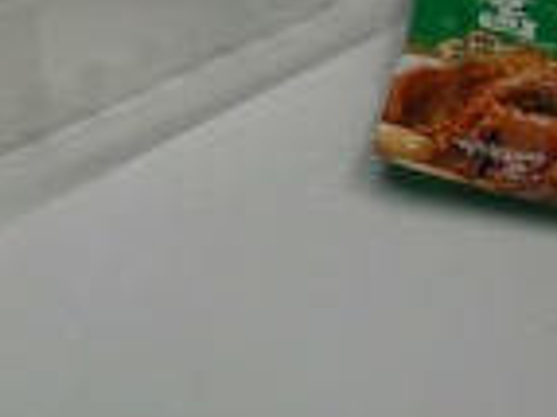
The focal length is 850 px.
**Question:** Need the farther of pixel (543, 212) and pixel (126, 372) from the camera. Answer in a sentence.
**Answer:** Pixel (543, 212) lies farther out.

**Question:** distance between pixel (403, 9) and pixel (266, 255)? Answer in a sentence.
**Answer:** It comes to 20 cm.

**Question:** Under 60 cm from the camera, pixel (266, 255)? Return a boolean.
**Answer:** True

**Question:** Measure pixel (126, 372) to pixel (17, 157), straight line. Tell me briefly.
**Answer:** Best guess: 11 cm.

